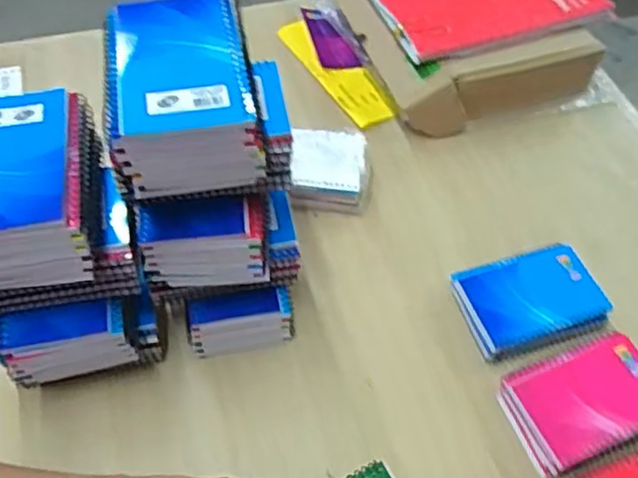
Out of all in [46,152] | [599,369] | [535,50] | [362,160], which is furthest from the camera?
[535,50]

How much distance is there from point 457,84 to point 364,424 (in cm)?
41.4

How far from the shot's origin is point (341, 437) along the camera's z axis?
0.609m

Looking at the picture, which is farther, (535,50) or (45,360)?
(535,50)

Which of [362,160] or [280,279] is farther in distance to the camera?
[362,160]

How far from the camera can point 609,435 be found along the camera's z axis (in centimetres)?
56.3

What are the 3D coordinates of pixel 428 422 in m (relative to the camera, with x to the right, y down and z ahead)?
(0.101, 0.169, 0.597)

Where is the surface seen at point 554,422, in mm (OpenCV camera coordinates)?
(208, 162, 568)

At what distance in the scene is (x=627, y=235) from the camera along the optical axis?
704mm

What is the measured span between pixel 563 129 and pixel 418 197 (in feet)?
0.741

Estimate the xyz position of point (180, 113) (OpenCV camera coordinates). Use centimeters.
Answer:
(-8.6, -7.8, 40.6)

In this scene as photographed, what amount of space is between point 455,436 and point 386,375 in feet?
0.279

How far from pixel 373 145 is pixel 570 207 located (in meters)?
0.238

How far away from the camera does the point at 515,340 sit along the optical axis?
607 mm

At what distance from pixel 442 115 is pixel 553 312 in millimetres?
288

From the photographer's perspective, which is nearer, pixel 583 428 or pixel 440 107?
pixel 583 428

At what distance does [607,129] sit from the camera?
2.667 ft

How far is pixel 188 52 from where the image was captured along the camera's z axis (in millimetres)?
439

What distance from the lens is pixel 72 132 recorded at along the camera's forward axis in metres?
0.475

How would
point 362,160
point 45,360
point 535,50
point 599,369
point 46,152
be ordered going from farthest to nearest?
1. point 535,50
2. point 362,160
3. point 599,369
4. point 45,360
5. point 46,152

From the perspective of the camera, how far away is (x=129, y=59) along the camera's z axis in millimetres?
426

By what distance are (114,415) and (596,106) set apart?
27.20 inches

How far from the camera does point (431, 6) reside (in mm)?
824
